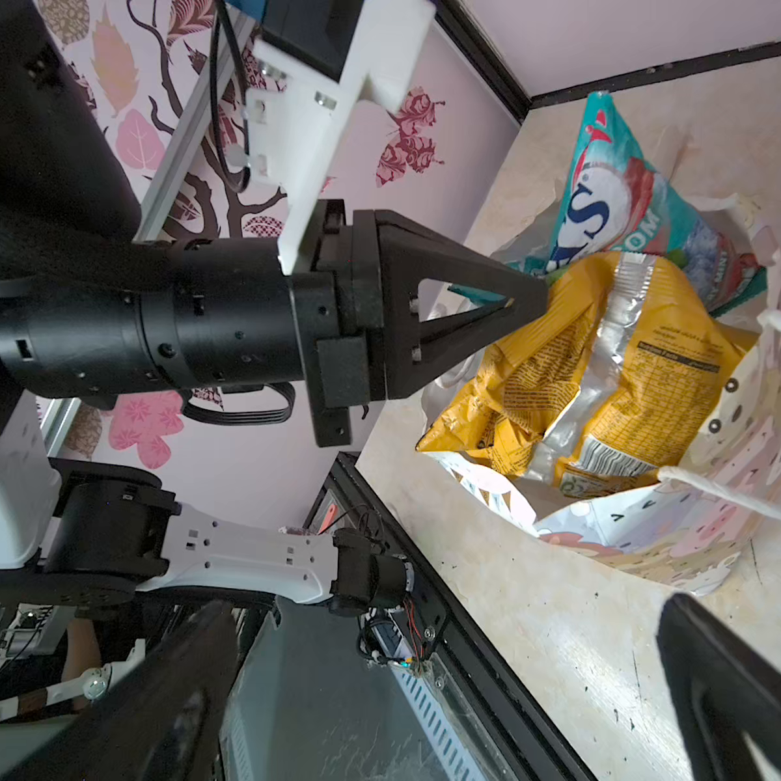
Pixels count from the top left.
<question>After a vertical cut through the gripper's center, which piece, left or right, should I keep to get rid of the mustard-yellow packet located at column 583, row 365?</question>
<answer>left</answer>
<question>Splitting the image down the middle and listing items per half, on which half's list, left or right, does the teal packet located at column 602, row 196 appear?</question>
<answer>right</answer>
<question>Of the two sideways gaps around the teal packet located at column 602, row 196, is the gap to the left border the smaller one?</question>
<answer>no</answer>
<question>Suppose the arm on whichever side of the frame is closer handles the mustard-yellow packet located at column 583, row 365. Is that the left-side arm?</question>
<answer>no</answer>
